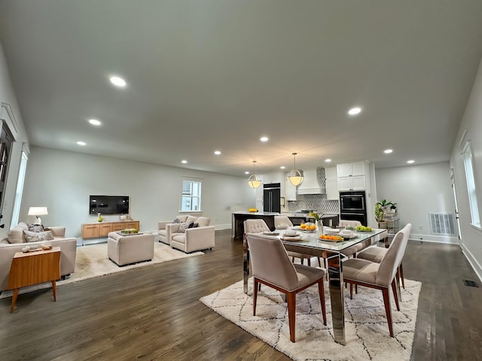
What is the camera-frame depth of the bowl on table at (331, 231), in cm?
280.7
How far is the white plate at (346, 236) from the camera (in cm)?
238.5
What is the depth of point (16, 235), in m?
3.025
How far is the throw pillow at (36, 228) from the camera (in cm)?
376.6
